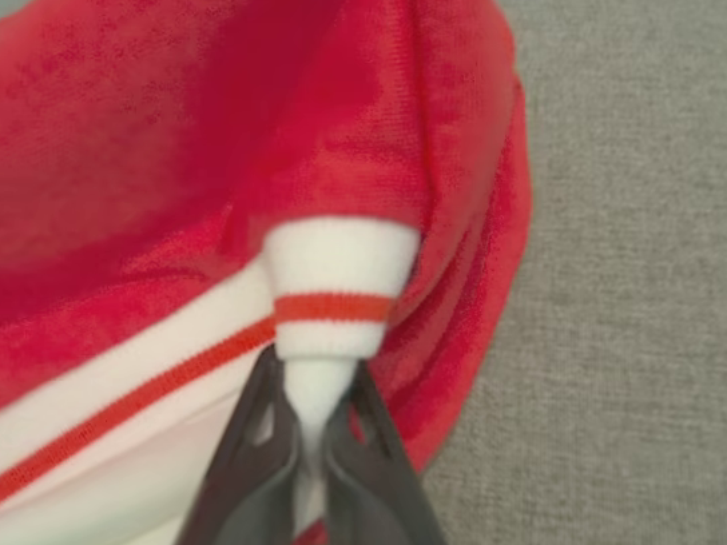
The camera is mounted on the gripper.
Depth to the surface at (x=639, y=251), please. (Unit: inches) 5.5in
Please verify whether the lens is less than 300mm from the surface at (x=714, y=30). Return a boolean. True
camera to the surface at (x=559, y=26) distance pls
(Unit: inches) 7.4in
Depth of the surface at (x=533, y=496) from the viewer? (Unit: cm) 11.3cm
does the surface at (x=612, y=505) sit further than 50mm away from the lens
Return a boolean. True
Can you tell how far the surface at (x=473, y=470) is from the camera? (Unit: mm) 117mm
